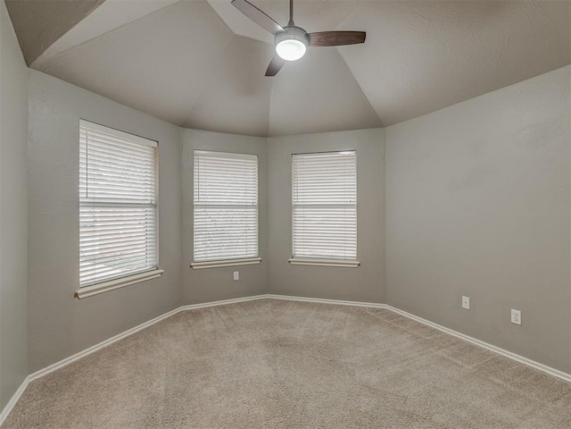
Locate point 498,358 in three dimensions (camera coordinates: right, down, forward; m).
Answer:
(1.86, 1.26, 2.58)

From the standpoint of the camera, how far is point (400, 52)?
2.72m

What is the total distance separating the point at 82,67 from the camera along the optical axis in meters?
2.47

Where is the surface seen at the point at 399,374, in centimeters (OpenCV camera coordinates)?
(90, 126, 232)

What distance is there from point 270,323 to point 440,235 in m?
2.13

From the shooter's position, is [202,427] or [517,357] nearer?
[202,427]

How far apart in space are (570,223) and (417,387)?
1.70m

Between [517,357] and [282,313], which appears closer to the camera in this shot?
[517,357]

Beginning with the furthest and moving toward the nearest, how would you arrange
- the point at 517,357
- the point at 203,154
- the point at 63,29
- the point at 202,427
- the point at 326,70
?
the point at 203,154 → the point at 326,70 → the point at 517,357 → the point at 63,29 → the point at 202,427

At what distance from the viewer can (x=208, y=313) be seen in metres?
3.71

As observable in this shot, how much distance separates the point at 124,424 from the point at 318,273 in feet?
9.20

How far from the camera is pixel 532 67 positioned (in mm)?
2367

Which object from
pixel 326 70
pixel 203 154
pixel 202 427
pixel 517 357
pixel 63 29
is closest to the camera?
pixel 202 427

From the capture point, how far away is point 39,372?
232cm

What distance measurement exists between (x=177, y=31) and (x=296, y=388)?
120 inches

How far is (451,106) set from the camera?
3078 millimetres

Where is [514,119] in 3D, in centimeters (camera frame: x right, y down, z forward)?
(200, -83, 257)

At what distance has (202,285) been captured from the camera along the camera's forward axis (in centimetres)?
395

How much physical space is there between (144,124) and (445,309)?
387 cm

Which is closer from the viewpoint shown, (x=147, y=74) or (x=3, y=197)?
(x=3, y=197)

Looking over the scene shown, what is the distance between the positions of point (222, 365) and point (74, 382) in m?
1.10

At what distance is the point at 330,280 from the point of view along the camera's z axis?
4.11m

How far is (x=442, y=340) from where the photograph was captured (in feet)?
9.62
